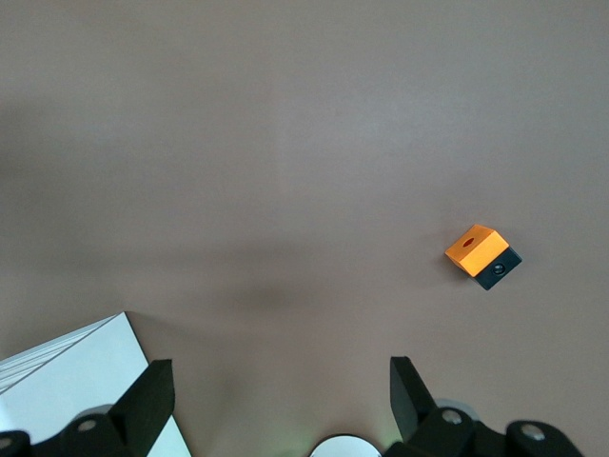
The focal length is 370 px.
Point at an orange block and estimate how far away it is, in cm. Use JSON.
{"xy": [481, 245], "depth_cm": 55.4}
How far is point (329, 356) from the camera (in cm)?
67.4
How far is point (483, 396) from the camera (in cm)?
66.9
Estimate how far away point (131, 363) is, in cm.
64.0
